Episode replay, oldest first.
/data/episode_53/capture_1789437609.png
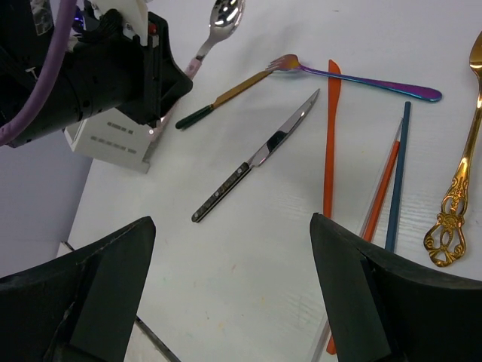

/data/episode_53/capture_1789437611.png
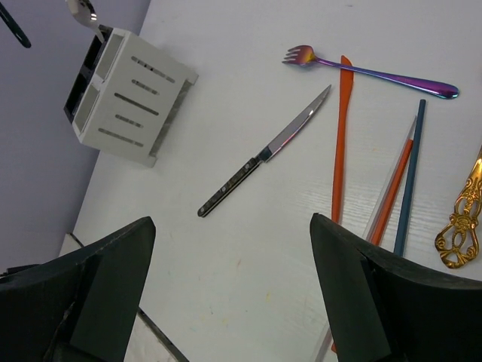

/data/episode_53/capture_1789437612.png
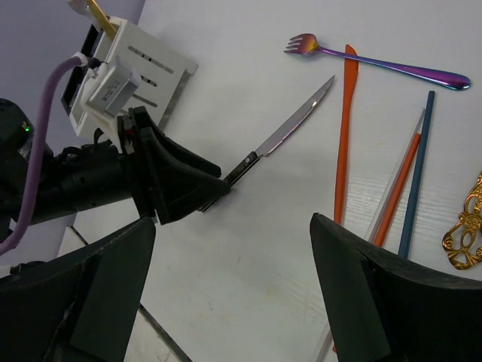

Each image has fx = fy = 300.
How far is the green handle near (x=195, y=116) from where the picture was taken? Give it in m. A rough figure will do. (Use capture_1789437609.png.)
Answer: 0.47 m
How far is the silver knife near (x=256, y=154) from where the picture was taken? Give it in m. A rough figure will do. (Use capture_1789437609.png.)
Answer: 0.36 m
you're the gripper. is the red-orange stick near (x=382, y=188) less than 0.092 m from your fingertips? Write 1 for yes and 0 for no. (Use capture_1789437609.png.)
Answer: 0
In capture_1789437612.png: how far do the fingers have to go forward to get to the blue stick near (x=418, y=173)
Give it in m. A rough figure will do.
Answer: 0.07 m
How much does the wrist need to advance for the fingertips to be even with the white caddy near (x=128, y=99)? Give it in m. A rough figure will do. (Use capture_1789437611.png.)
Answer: 0.32 m
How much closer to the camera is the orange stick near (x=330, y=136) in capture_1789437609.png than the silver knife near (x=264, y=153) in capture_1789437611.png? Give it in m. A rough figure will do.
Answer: 0.06 m
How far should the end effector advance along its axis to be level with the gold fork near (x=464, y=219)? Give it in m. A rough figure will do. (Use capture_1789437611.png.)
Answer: 0.03 m
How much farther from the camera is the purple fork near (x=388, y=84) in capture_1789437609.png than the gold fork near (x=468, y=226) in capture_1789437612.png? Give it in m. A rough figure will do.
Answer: 0.07 m
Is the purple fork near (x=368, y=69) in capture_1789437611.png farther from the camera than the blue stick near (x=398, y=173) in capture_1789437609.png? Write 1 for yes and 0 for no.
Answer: 1
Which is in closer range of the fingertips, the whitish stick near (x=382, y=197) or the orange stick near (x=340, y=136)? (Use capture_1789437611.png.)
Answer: The whitish stick
